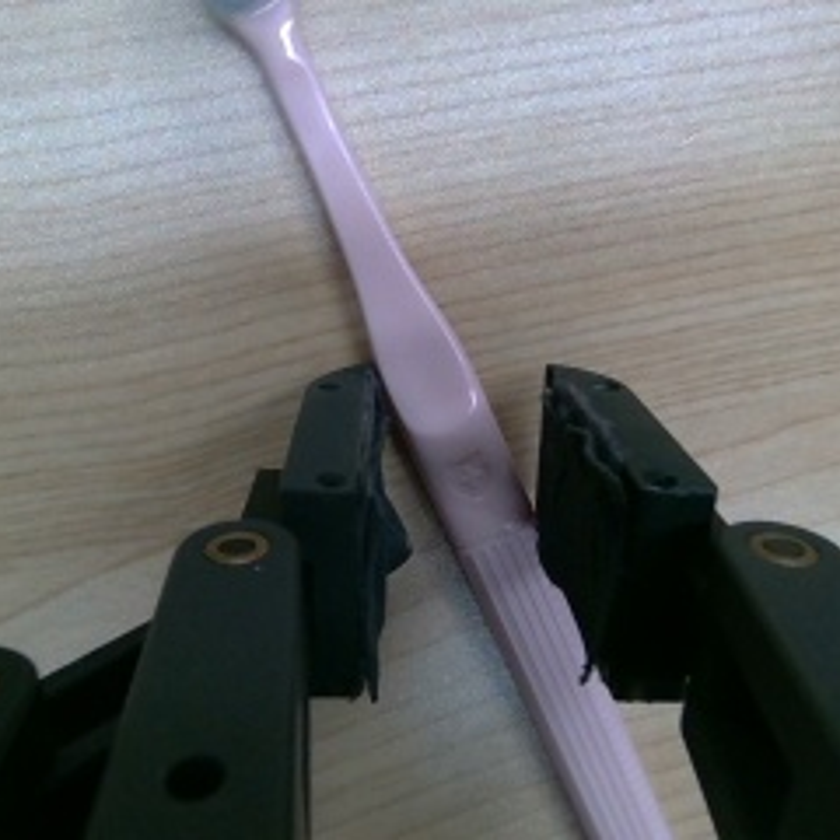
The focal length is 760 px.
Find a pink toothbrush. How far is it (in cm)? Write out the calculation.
Position in the image: (425, 358)
Edges: (404, 435), (484, 398)
Apparent size = √((484 - 404)² + (435 - 398)²) = 88 px
Actual size ≈ 1.0 cm
Distance from the camera = focal length · actual size / apparent size = 760 · 1.0 / 88 = 8.6 cm
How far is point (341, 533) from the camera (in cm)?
7.1
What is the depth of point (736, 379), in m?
0.113
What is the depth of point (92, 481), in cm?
10.4
